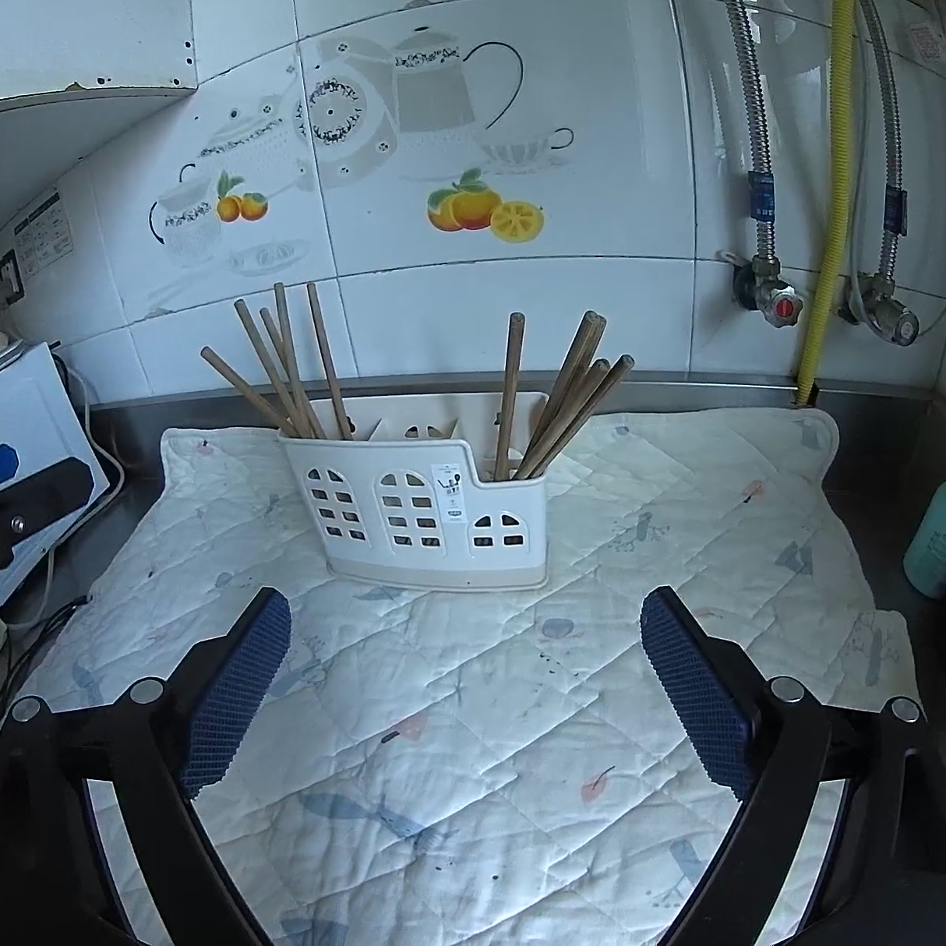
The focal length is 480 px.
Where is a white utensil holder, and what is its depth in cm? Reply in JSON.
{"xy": [400, 500], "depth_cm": 33.6}
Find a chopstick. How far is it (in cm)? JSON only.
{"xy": [513, 385], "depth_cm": 24.9}
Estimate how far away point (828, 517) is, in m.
0.37
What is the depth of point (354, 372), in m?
0.49
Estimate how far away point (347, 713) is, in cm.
29.1
